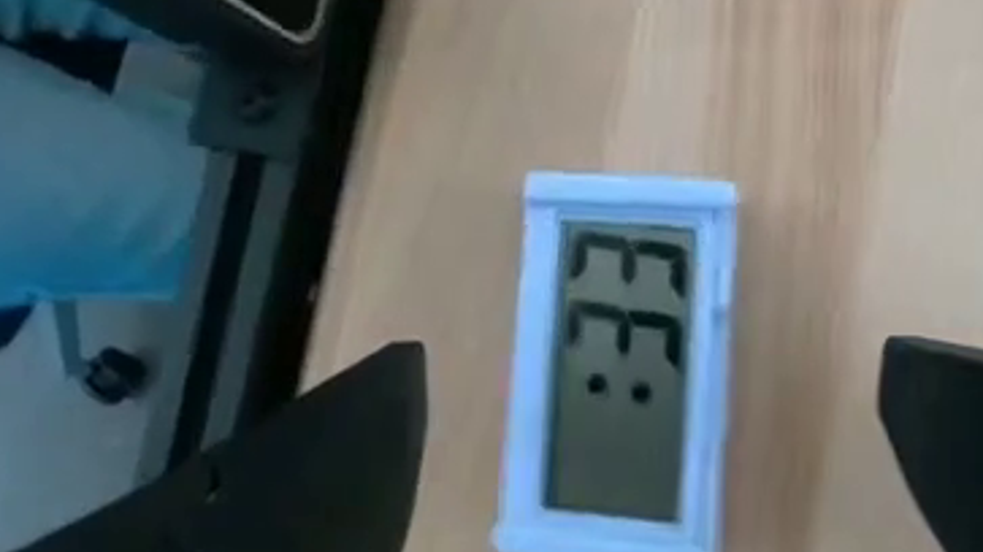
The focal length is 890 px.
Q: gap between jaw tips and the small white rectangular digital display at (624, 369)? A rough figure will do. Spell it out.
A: Three centimetres.
